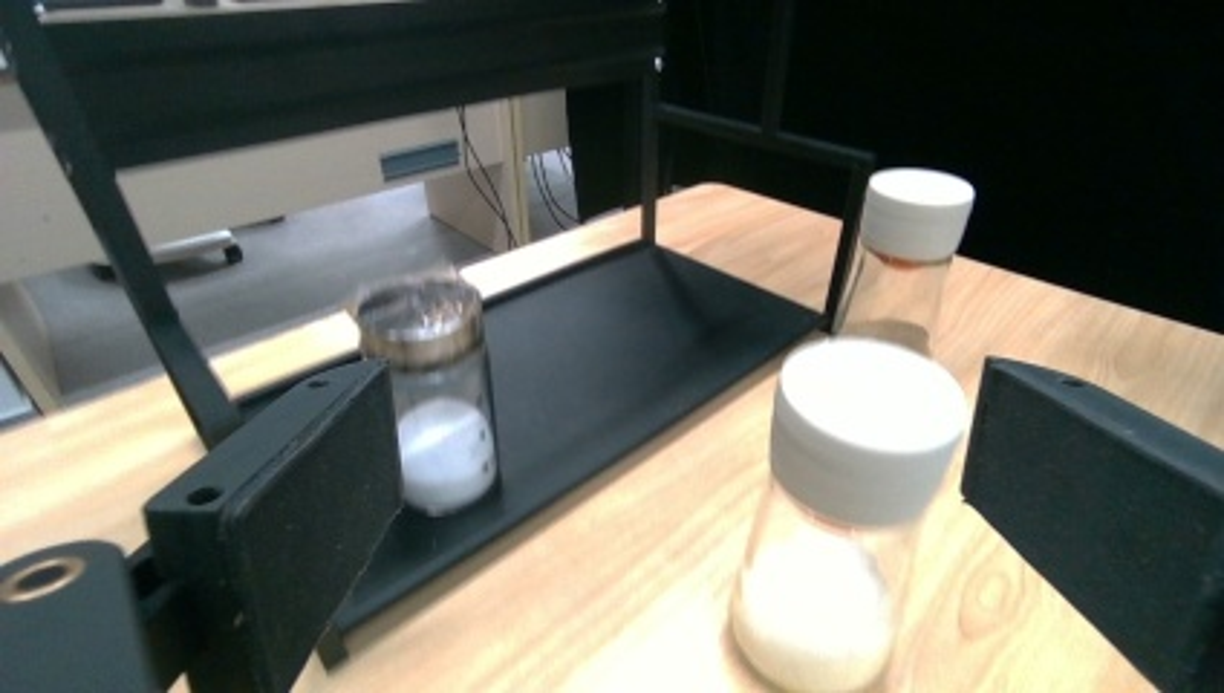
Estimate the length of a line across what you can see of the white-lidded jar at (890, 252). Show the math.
Physical size ~ 5.2 cm
Edges: (859, 245), (949, 266)
Size in pixels = sqrt((949 - 859)**2 + (266 - 245)**2) = 92 px
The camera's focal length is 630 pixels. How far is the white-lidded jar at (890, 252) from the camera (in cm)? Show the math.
Distance from the camera = focal length * physical size / size in pixels = 630 * 5.2 / 92 = 35.6 cm
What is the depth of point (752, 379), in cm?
43.4
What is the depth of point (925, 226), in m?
0.344
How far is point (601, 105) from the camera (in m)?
1.628
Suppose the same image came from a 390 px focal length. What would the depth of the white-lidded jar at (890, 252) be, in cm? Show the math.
Distance from the camera = focal length * physical size / size in pixels = 390 * 5.2 / 92 = 22.0 cm
